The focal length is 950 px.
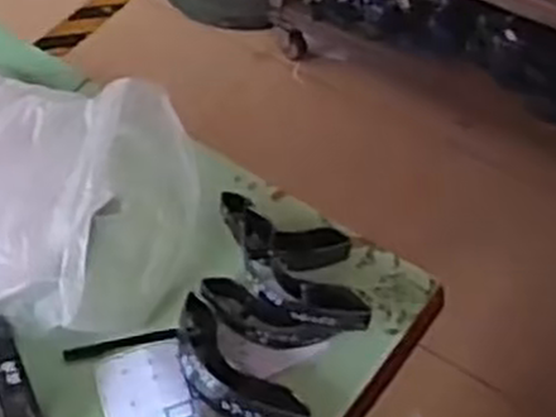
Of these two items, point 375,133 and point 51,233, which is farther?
point 375,133

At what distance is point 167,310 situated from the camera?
1.02 meters

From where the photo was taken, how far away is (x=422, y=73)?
2261 millimetres

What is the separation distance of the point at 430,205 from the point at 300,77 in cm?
45.6

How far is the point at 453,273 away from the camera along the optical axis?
248.8cm

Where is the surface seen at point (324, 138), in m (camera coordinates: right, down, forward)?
(0.118, -0.184, 2.513)

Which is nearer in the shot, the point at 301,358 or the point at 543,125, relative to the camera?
the point at 301,358

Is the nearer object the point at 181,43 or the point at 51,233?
the point at 51,233

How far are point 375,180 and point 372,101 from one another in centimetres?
22.4

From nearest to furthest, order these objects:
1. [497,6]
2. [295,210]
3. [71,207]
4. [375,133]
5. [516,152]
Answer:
[71,207] < [295,210] < [497,6] < [516,152] < [375,133]

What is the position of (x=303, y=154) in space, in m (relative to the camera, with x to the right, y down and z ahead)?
(0.068, -0.144, 2.572)

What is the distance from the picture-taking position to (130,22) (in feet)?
8.15

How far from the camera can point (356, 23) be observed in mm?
2281

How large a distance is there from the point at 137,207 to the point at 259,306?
20.2 centimetres

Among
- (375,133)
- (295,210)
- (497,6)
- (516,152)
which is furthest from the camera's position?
(375,133)

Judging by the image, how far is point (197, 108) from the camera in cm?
255.7

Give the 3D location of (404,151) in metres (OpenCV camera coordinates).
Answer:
(0.312, -0.144, 2.418)

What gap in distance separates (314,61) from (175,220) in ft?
4.50

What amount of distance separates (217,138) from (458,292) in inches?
29.10

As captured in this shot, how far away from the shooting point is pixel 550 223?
2.23 meters

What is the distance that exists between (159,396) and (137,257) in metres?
0.18

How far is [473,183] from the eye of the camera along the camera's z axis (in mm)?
2328

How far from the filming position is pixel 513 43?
2.04 meters
